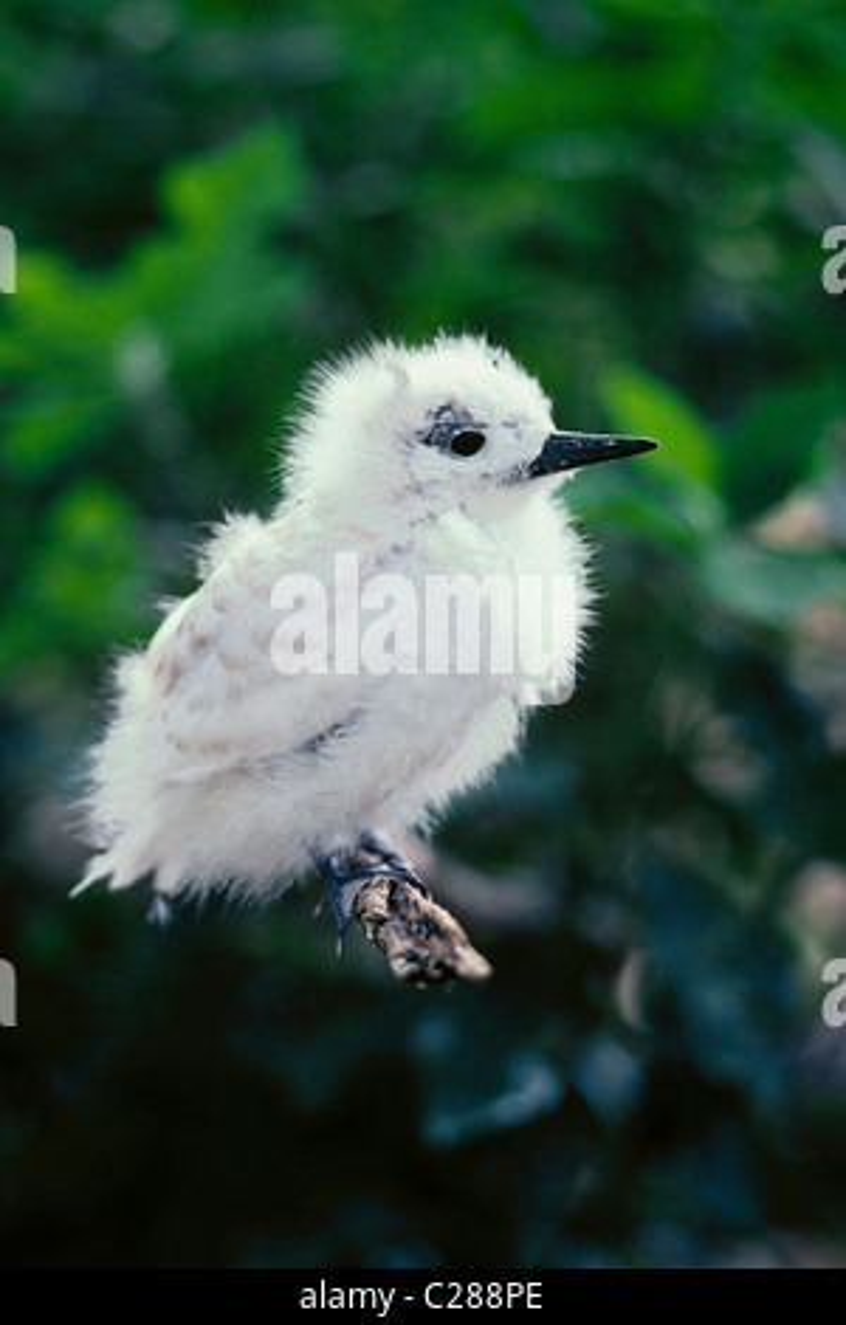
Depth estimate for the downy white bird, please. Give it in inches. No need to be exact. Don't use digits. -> Eighteen inches
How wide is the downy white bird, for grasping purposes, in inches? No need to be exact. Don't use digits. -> Three inches
